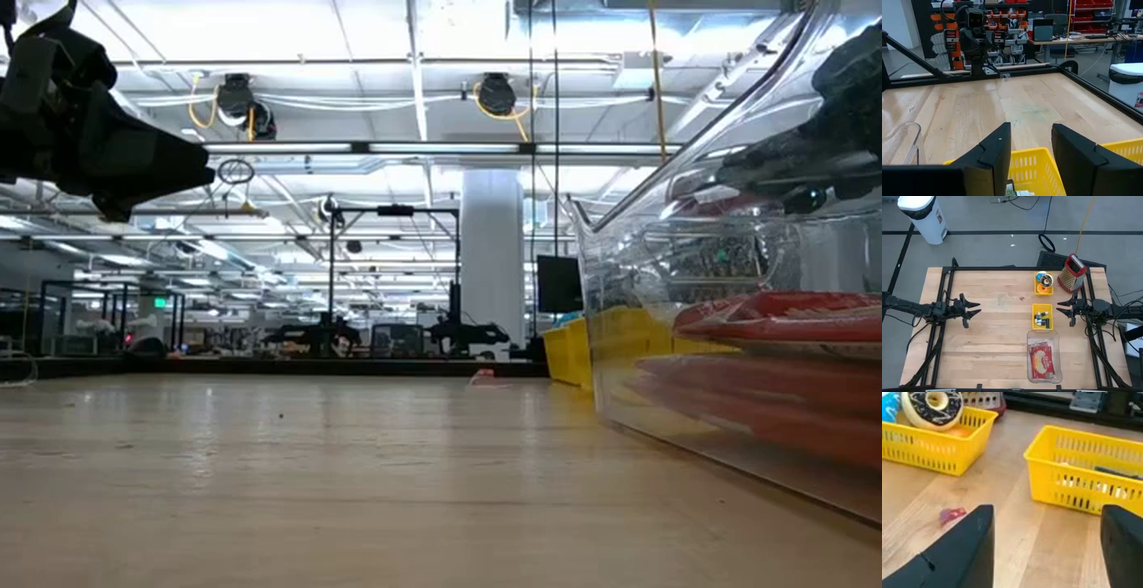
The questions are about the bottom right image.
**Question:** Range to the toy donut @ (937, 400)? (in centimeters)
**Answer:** 51.0 cm

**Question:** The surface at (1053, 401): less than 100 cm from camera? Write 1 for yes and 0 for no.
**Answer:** 1

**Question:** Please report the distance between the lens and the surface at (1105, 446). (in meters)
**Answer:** 0.493 m

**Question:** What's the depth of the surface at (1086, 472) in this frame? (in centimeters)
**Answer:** 40.2 cm

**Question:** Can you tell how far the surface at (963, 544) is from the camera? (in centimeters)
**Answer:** 8.1 cm

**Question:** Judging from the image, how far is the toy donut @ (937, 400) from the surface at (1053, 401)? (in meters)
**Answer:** 0.305 m

